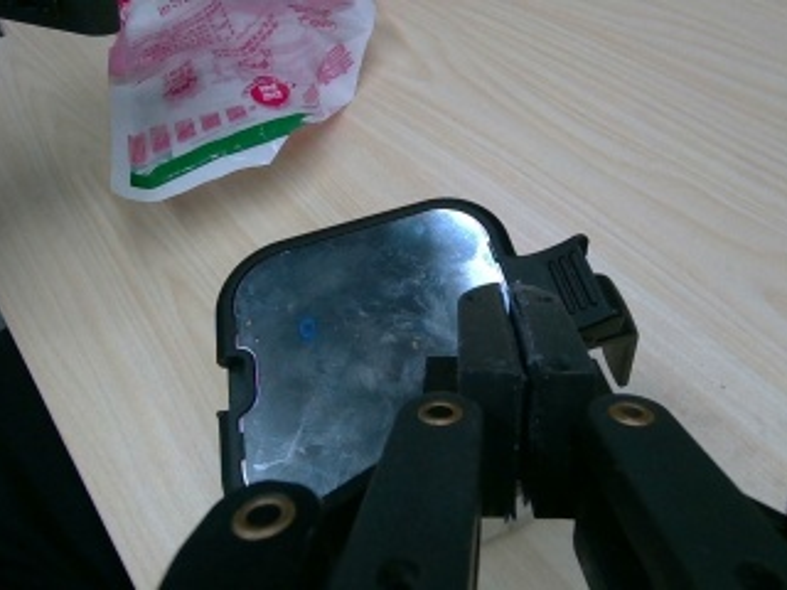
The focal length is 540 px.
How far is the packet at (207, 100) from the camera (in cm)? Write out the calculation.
Real size ~ 12.7 cm
Edges: (111, 100), (350, 100)
Apparent size = 350 - 111 = 239 px
Depth = focal length * real size / apparent size = 540 * 12.7 / 239 = 28.7 cm
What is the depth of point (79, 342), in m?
0.23
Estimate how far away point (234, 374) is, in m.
0.10
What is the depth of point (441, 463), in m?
0.06
